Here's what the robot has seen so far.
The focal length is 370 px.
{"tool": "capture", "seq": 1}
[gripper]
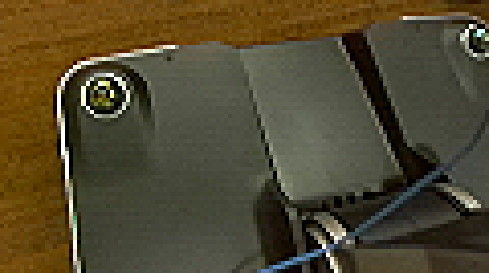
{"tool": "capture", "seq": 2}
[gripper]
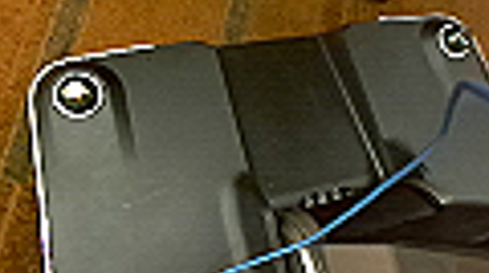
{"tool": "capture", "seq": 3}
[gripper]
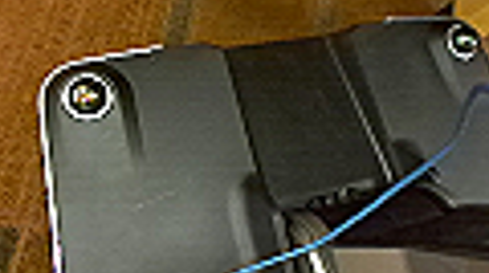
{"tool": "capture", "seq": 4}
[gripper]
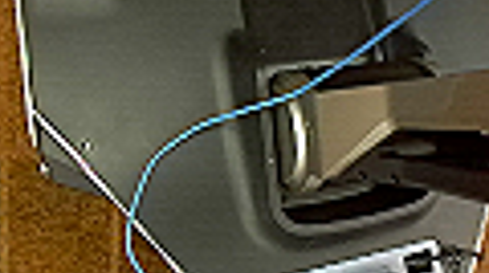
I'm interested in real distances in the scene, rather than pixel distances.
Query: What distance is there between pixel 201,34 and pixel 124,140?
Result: roughly 14.0cm
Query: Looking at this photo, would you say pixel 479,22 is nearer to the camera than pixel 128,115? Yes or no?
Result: no
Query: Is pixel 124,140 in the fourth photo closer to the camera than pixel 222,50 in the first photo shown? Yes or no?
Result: yes
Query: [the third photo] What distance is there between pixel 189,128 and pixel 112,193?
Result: roughly 11.3cm
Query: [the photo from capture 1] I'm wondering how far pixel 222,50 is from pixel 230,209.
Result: roughly 20.6cm
